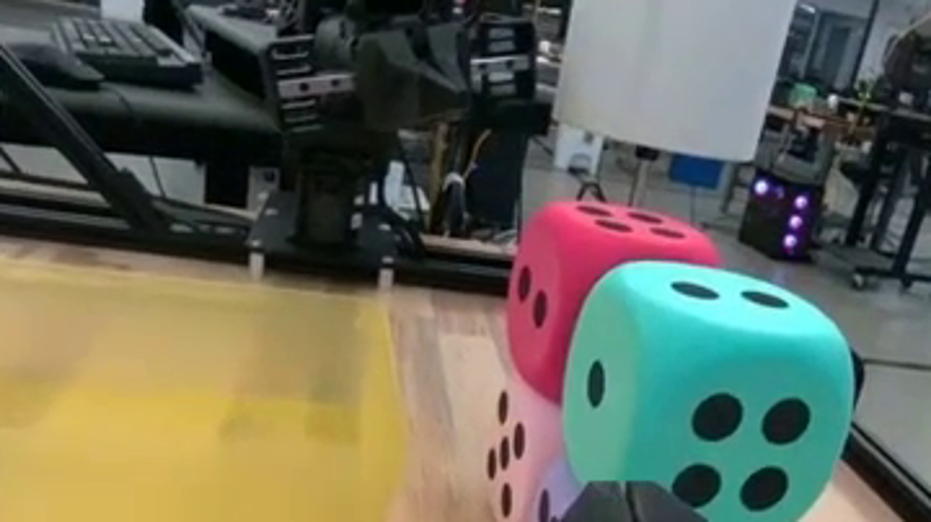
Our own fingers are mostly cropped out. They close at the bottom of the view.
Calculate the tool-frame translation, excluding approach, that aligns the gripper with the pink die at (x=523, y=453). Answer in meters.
Left: 0.021 m, then down: 0.110 m

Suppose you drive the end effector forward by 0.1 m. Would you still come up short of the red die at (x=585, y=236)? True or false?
True

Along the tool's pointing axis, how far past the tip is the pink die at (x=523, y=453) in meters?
0.239 m

